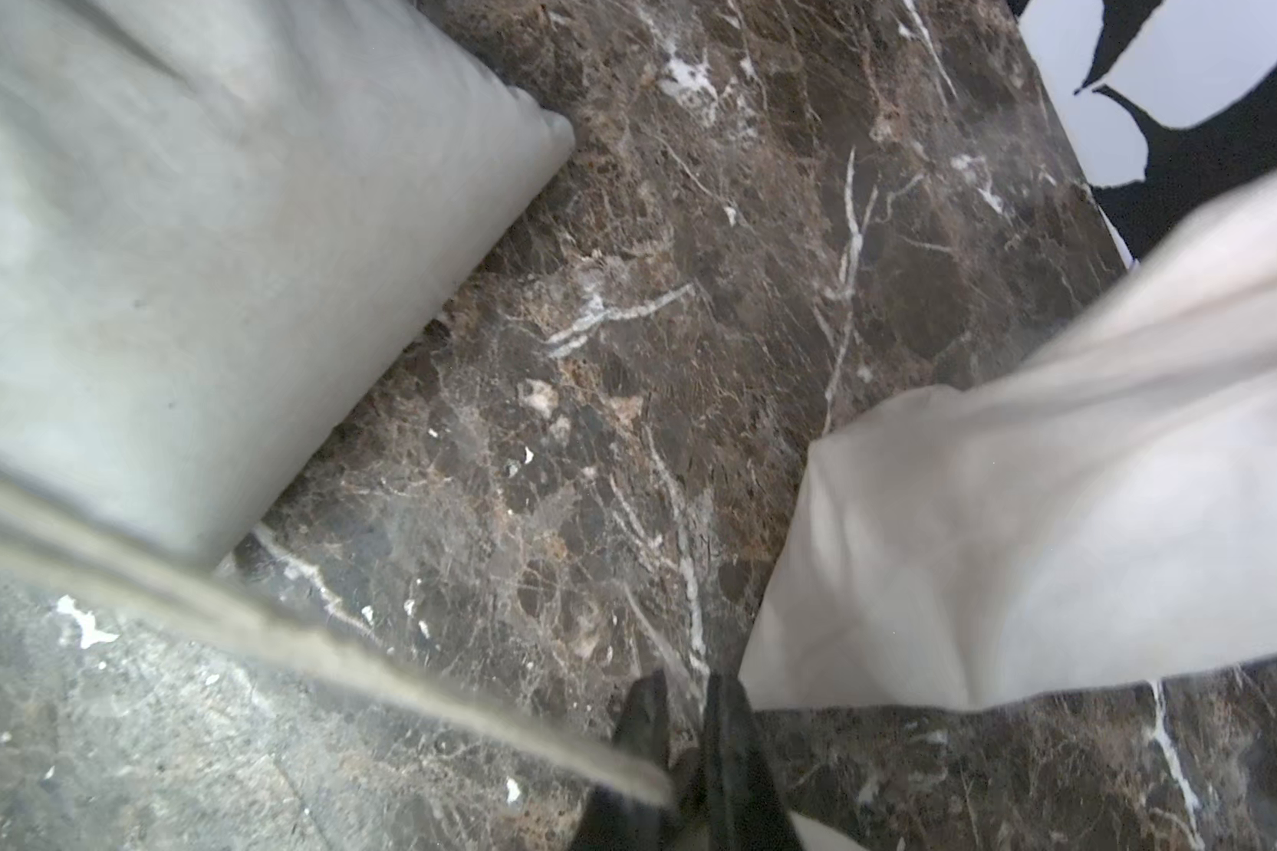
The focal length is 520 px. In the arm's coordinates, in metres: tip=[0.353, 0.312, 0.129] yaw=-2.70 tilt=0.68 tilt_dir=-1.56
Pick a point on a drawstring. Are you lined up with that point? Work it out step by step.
Drawstring: at (310, 633)
Spot straight below the gripper: (587, 581)
Offset right in the image ~ -0.094 m
Offset up in the image ~ -0.012 m
Image right, in the arm's axes = (cos(yaw), sin(yaw)) = (cos(-2.70), sin(-2.70)) = (-0.904, -0.427)
Image up, in the arm's axes = (-sin(yaw), cos(yaw)) = (0.427, -0.904)
Move = offset right * image right + offset up * image up = -0.094 * (-0.904, -0.427) + (-0.012) * (0.427, -0.904) = (0.080, 0.051) m
New position = tip + move = (0.353, 0.312) + (0.080, 0.051) = (0.433, 0.363) m
Distance to move = sqrt(0.080**2 + 0.051**2) = 0.095 m
Lined up (within 0.02 m)? 0.095 >= 0.02, so no
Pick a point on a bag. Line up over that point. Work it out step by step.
Bag: at (190, 251)
Spot straight below the gripper: (587, 581)
Offset right in the image ~ -0.095 m
Offset up in the image ~ 0.077 m
Image right, in the arm's axes = (cos(yaw), sin(yaw)) = (cos(-2.70), sin(-2.70)) = (-0.904, -0.427)
Image up, in the arm's axes = (-sin(yaw), cos(yaw)) = (0.427, -0.904)
Move = offset right * image right + offset up * image up = -0.095 * (-0.904, -0.427) + 0.077 * (0.427, -0.904) = (0.119, -0.029) m
New position = tip + move = (0.353, 0.312) + (0.119, -0.029) = (0.472, 0.283) m
Distance to move = sqrt(0.119**2 + (-0.029)**2) = 0.122 m
Lined up already (within 0.02 m)? 0.122 >= 0.02, so no
